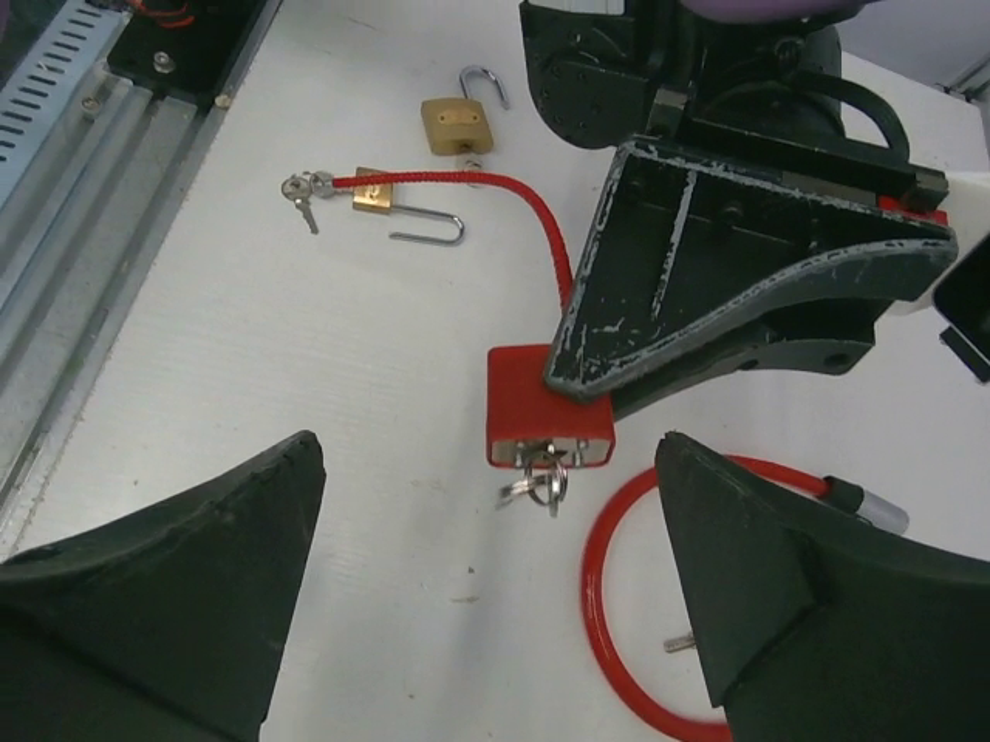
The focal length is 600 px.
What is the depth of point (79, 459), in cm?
32.0
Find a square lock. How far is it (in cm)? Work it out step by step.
Location: (455, 122)
Edge pixels: (426, 128), (488, 124)
Size in pixels = sqrt((488 - 426)**2 + (128 - 124)**2) = 62 px
Real size ~ 4.7 cm
Depth = focal length * real size / size in pixels = 600 * 4.7 / 62 = 45.5 cm
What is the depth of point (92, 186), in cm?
37.7
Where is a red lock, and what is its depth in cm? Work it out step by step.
Location: (531, 418)
Edge pixels: (488, 406), (610, 406)
Size in pixels = 610 - 488 = 122 px
Real size ~ 3.2 cm
Depth = focal length * real size / size in pixels = 600 * 3.2 / 122 = 15.7 cm
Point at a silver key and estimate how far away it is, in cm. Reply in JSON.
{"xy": [297, 189], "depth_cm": 40.7}
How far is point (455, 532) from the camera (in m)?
0.358
